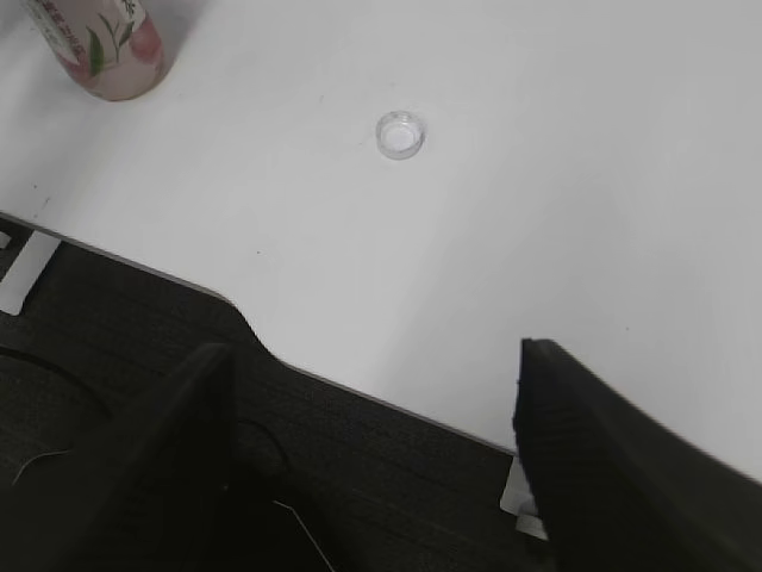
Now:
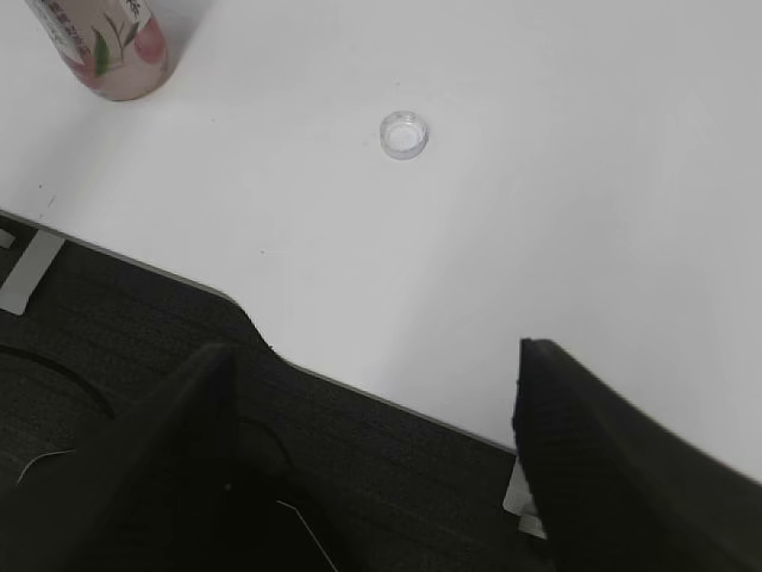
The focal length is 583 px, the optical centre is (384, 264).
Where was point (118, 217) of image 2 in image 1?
[113, 217]
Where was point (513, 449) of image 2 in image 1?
[510, 450]
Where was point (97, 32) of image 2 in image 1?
[91, 32]
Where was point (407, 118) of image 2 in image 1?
[403, 118]
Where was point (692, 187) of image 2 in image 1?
[688, 188]
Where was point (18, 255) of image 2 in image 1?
[14, 256]
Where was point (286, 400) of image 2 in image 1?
[283, 401]
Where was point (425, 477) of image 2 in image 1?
[422, 477]
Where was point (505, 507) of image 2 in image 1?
[502, 506]
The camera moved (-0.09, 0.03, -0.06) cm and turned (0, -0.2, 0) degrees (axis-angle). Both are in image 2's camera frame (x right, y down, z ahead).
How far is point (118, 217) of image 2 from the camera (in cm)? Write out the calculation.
Match in image 1: (113, 217)
Lens distortion: small
Without the rotation = (113, 217) rotated by (0, 0.2, 0) degrees = (115, 217)
Parallax in x = 115 - 118 = -3 px, too small to triangulate
Depth ≈ 36.5 cm
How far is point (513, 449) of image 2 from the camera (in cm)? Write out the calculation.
Match in image 1: (510, 450)
Lens distortion: small
Without the rotation = (510, 450) rotated by (0, 0.2, 0) degrees = (512, 450)
Parallax in x = 512 - 513 = -1 px, too small to triangulate
Depth ≈ 31.2 cm
